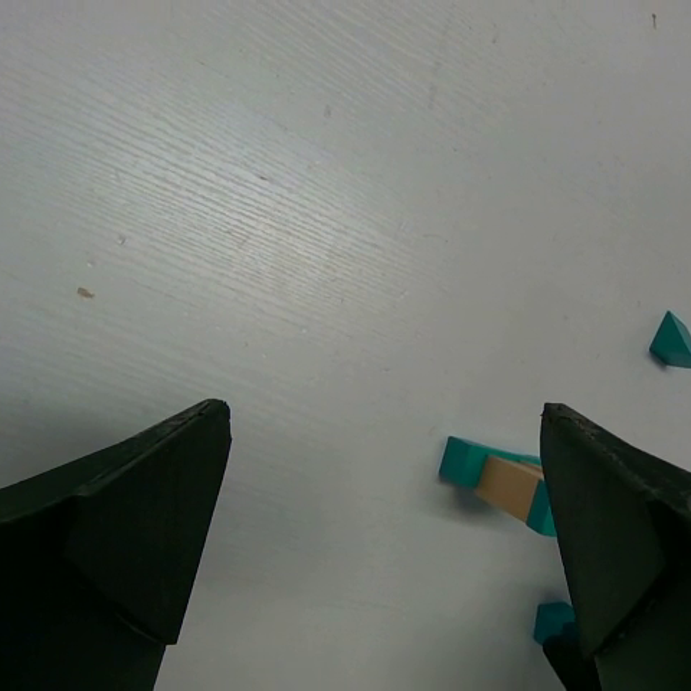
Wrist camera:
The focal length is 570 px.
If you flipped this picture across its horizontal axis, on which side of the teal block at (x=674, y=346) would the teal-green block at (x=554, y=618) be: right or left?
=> left
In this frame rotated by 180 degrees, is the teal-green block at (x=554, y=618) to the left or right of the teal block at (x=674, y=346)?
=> right
